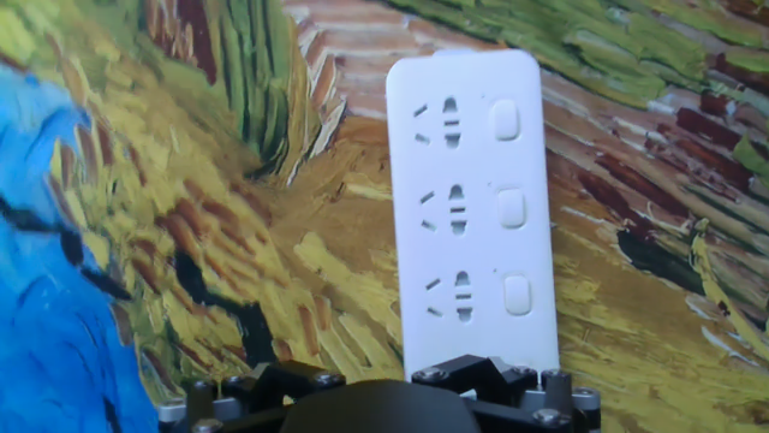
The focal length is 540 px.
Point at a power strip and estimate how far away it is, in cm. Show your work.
Position in the image: (474, 206)
Endpoints: (394, 219), (548, 208)
Apparent size = √((548 - 394)² + (219 - 208)²) = 154 px
True size ≈ 7.3 cm
Distance = focal length · true size / apparent size = 540 · 7.3 / 154 = 25.6 cm
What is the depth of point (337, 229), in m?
0.284
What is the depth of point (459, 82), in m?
0.254
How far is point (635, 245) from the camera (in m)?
0.285
